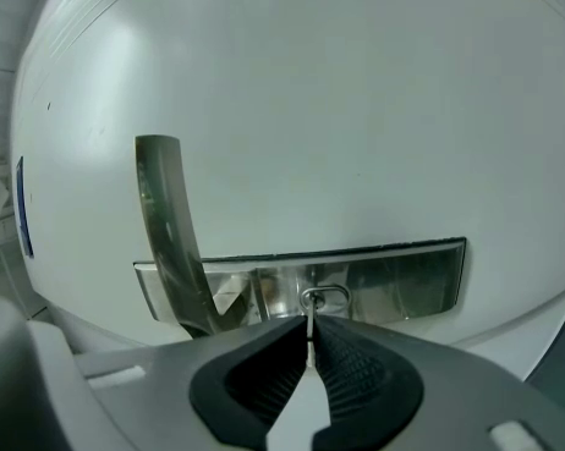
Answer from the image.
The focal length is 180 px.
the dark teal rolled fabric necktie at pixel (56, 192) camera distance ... no dark teal rolled fabric necktie in this image
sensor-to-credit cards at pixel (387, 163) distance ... can't see any credit cards
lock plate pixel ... (406, 275)
